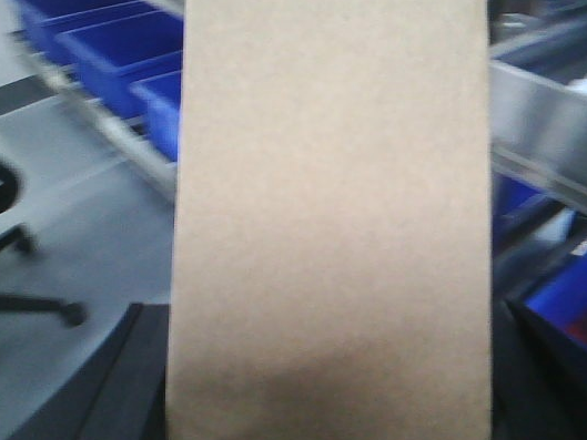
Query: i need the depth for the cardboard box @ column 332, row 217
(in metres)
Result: It's 0.084 metres away.
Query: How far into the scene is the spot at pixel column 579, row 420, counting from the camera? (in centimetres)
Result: About 7.3 centimetres.
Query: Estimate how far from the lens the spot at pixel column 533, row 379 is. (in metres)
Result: 0.085 metres.
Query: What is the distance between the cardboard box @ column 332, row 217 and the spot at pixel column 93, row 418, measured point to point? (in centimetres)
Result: About 4.2 centimetres.
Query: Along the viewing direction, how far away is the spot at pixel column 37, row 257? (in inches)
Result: Approximately 57.1 inches.
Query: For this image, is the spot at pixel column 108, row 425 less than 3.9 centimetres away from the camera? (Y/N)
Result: N
